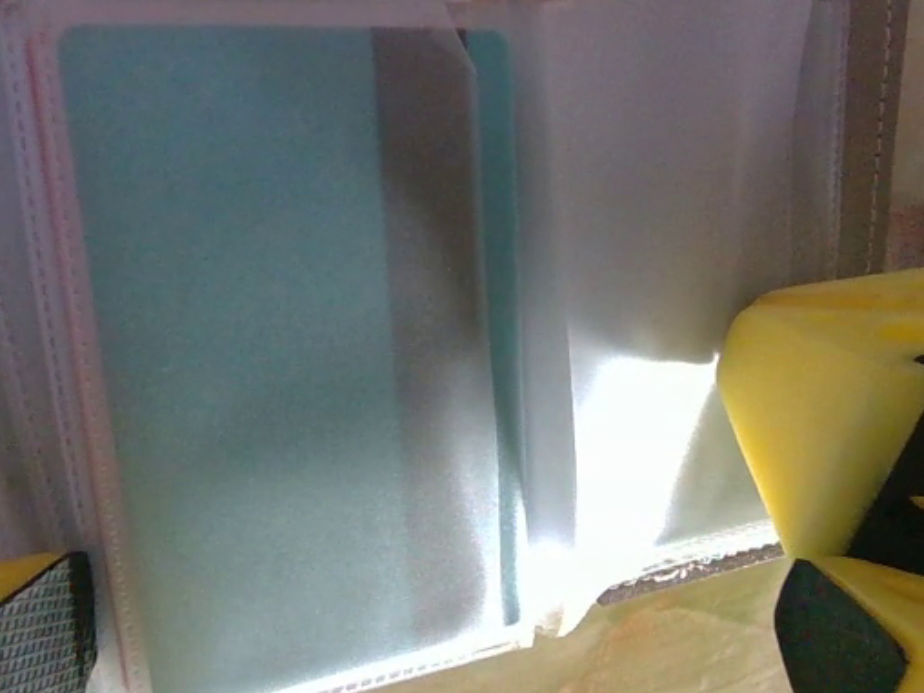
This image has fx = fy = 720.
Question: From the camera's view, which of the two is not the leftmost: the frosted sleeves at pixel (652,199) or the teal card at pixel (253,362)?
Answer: the frosted sleeves

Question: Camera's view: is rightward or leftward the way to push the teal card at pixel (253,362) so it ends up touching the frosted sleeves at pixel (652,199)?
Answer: rightward

